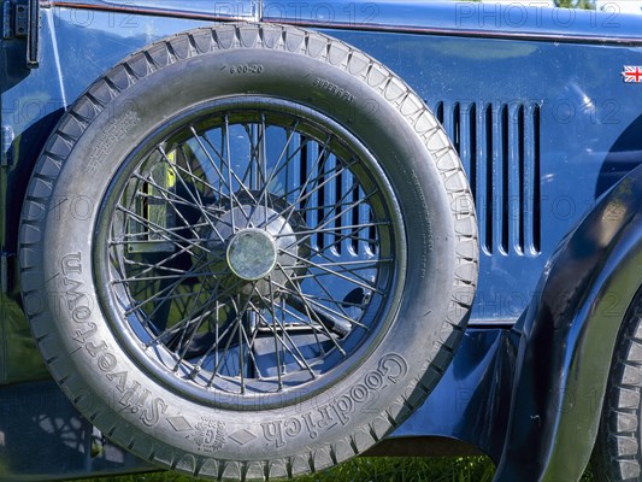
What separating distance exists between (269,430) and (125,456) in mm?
517

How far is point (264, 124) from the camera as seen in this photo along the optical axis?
242 centimetres

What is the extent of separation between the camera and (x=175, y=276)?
239 cm

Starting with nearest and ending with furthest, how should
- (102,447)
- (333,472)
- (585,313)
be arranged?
(585,313), (102,447), (333,472)

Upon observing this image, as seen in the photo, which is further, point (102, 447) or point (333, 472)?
point (333, 472)

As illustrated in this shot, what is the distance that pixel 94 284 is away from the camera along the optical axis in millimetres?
2332

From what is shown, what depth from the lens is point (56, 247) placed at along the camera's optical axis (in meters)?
2.29

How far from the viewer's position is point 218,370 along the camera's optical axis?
249 cm

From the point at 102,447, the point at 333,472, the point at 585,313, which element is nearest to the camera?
the point at 585,313

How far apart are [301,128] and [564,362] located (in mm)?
902

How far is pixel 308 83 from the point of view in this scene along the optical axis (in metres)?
2.36

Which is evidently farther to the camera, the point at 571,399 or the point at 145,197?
the point at 145,197

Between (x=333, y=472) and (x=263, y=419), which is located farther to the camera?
(x=333, y=472)

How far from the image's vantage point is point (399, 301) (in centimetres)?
237

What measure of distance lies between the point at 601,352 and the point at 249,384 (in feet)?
2.96

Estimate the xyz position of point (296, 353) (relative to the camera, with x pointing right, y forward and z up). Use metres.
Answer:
(-0.07, 2.58, -0.32)

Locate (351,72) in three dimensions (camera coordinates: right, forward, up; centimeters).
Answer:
(8, 238, 44)

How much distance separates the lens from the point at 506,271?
114 inches

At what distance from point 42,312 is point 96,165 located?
1.29ft

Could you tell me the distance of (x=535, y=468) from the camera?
7.53 feet

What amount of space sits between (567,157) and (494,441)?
0.95 m

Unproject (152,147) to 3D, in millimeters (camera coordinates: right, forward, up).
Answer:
(-439, 2385, 243)

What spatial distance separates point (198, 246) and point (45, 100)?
611 mm
